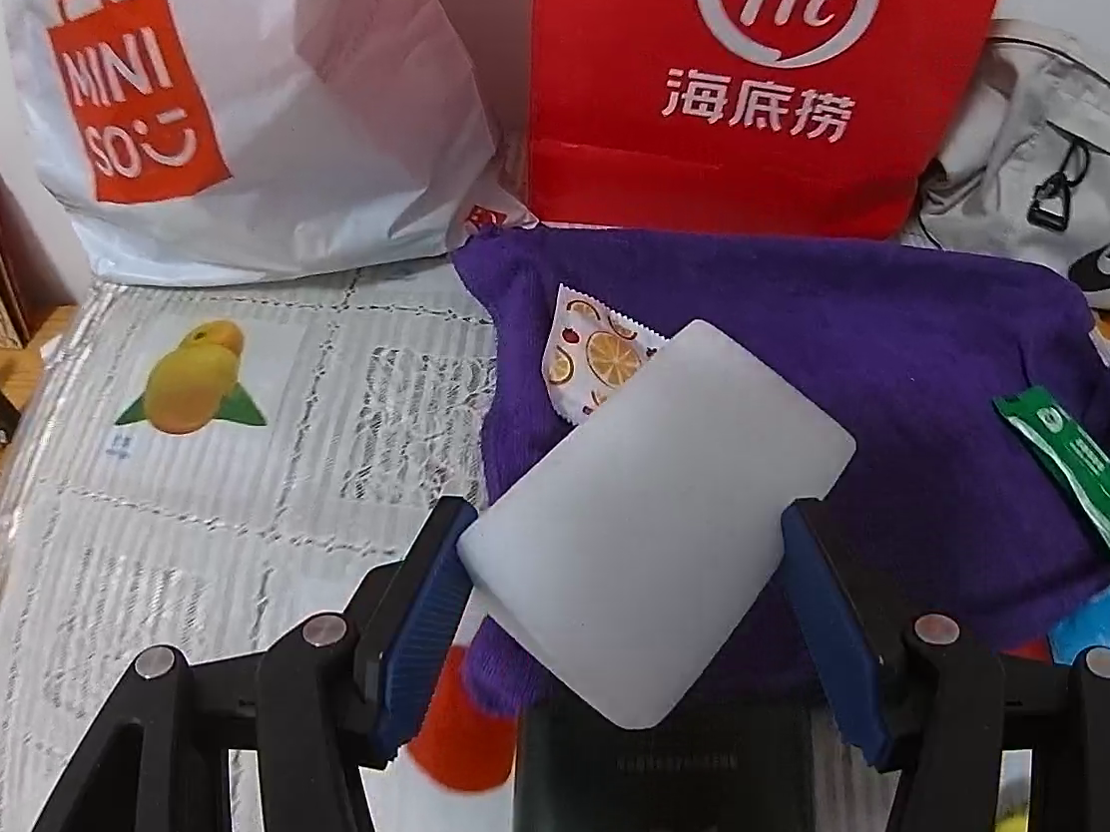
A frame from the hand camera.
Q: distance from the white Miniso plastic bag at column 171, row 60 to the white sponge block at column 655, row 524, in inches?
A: 8.6 in
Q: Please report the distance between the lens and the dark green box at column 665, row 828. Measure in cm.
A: 11.6 cm
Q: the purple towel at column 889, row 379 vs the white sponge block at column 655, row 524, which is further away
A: the purple towel
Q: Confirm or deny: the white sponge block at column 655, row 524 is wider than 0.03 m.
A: yes
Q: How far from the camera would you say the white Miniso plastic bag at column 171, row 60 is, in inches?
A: 6.0 in
